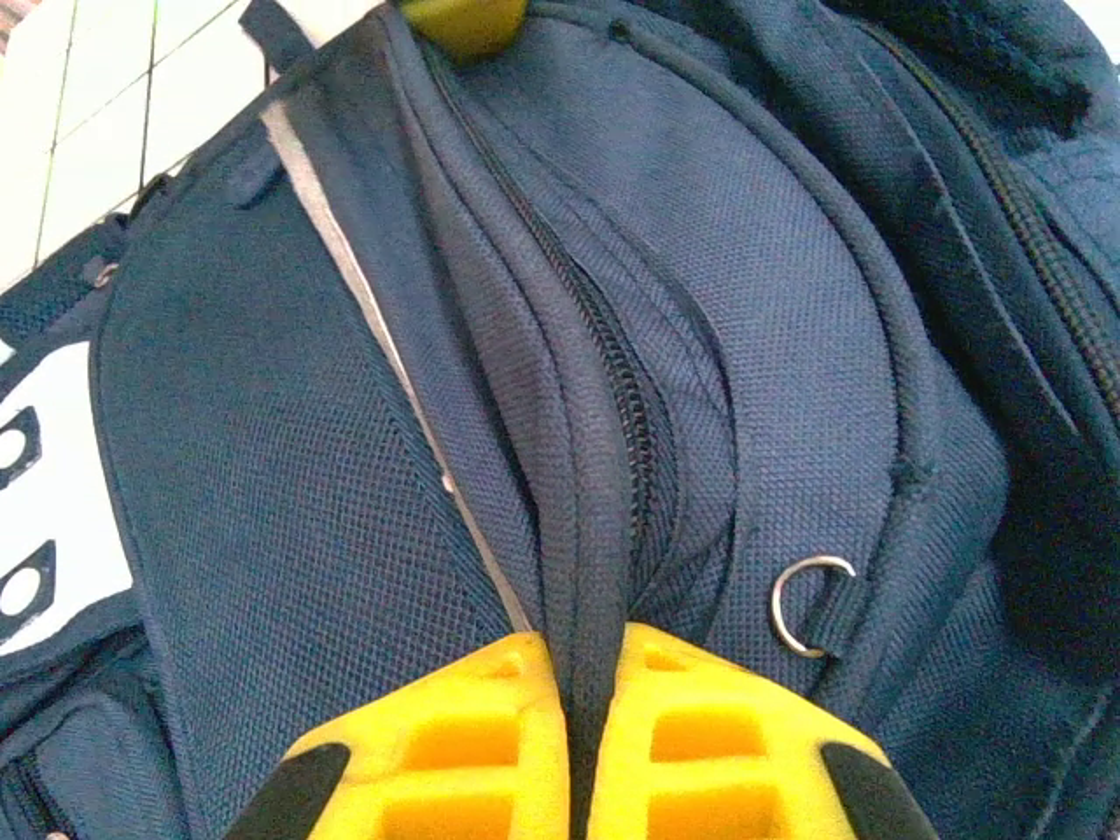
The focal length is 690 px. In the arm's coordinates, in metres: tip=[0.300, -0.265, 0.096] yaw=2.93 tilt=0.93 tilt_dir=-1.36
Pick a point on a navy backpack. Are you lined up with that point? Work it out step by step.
Navy backpack: at (753, 298)
Spot straight below the gripper: (617, 677)
Error right in the image ≈ 0.026 m
Error up in the image ≈ 0.064 m
Image right, in the arm's axes = (cos(yaw), sin(yaw)) = (cos(2.93), sin(2.93)) = (-0.978, 0.210)
Image up, in the arm's axes = (-sin(yaw), cos(yaw)) = (-0.210, -0.978)
Move = error right × image right + error up × image up = 0.026 × (-0.978, 0.210) + 0.064 × (-0.210, -0.978) = (-0.039, -0.057) m
Target = tip + move = (0.300, -0.265) + (-0.039, -0.057) = (0.261, -0.322) m
Distance to move = √((-0.039)² + (-0.057)²) = 0.069 m
Lined up (within 0.02 m)? 0.069 ≥ 0.02, so no
